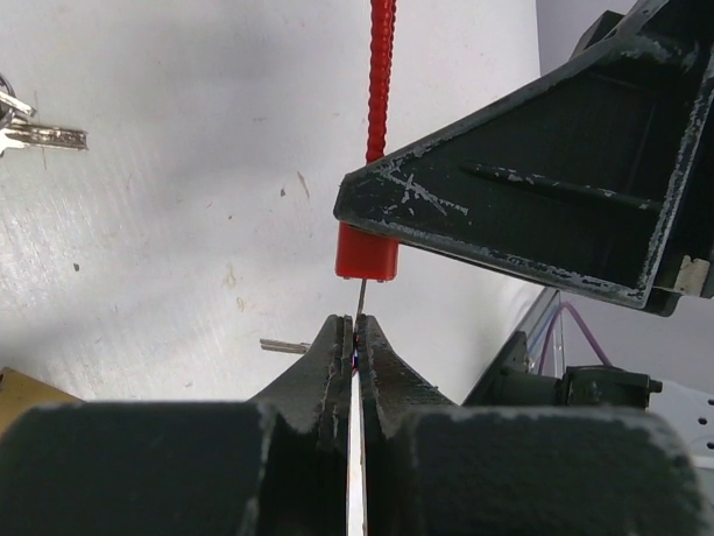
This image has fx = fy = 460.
Let me know the depth of the surface at x=169, y=482. Answer in inches. Answer in JSON.
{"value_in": 1.2}
What's the distance from my viewpoint to the surface at x=592, y=354 in inches? Answer in JSON.
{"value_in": 28.8}
What's the depth of the surface at x=310, y=218 in this frame in inches? Answer in JSON.
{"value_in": 9.7}
Can you estimate how far the surface at x=310, y=218 is from the surface at x=592, y=354 in inches? Answer in JSON.
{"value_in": 25.7}
Compute the depth of the surface at x=315, y=459 in camera coordinates. Answer in inches. Answer in JSON.
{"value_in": 1.9}
Which lies at the greater depth: the surface at x=175, y=368 or the surface at x=674, y=279? Answer in JSON.
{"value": "surface at x=175, y=368"}
depth from camera for the surface at x=104, y=192
Answer in inches. Answer in JSON.
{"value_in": 6.3}
Using depth, how far is the surface at x=169, y=482 from the surface at x=315, y=459 in inches? Answer in JSON.
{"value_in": 0.8}
